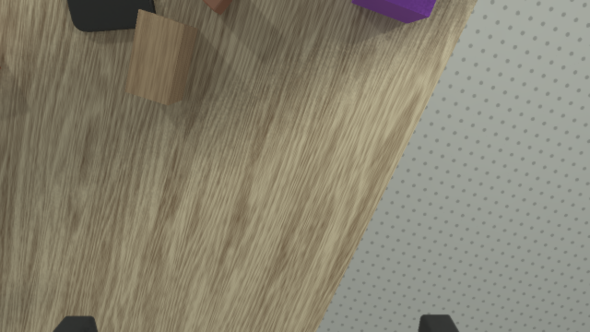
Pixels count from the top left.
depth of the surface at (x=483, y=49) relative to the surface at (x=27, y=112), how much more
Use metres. 0.720 metres
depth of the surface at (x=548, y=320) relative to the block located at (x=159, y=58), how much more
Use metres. 1.097 metres
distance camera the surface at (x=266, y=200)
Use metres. 0.363 metres
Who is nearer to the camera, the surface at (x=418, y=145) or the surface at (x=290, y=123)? The surface at (x=290, y=123)
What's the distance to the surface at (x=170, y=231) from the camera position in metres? 0.376 metres
